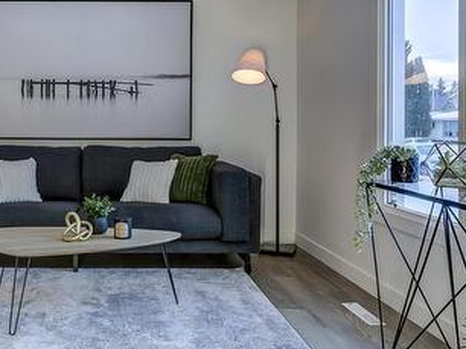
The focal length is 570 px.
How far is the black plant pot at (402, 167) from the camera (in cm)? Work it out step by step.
Edge pixels: (390, 169), (418, 169)
Actual size ≈ 13.0 cm
Size in pixels = 418 - 390 = 28 px
Distance = focal length * actual size / size in pixels = 570 * 13.0 / 28 = 264.6 cm
